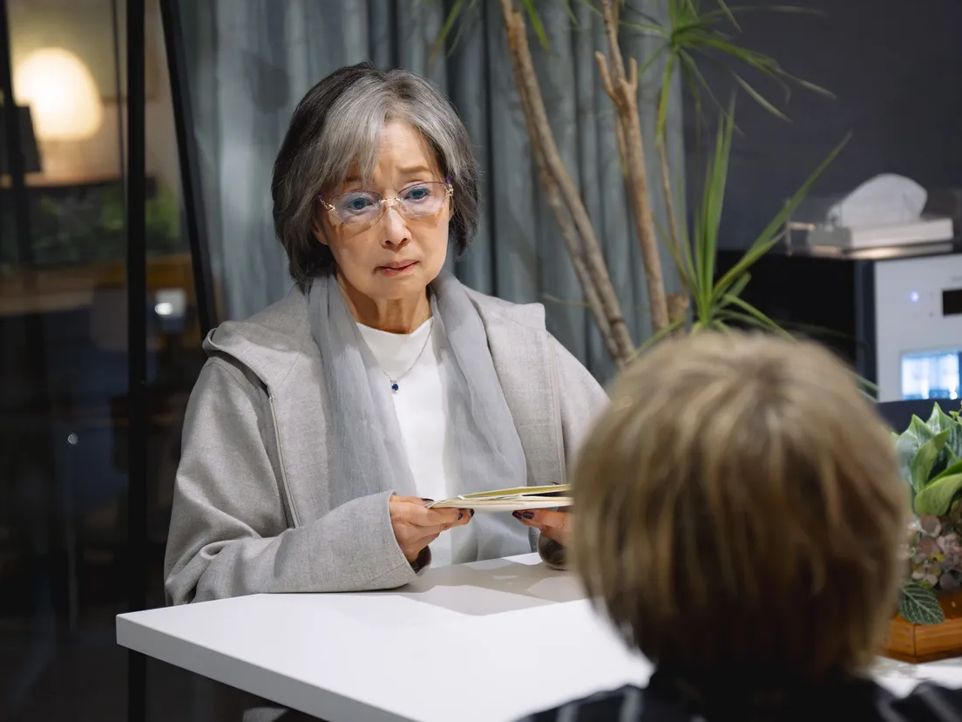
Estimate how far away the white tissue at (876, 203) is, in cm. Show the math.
Edges: (828, 211), (927, 199)
True size ≈ 26.0 cm
Apparent size = √((927 - 828)² + (211 - 199)²) = 100 px
Focal length ≈ 1370 px
Distance = focal length × true size / apparent size = 1370 × 26.0 / 100 = 356.2 cm
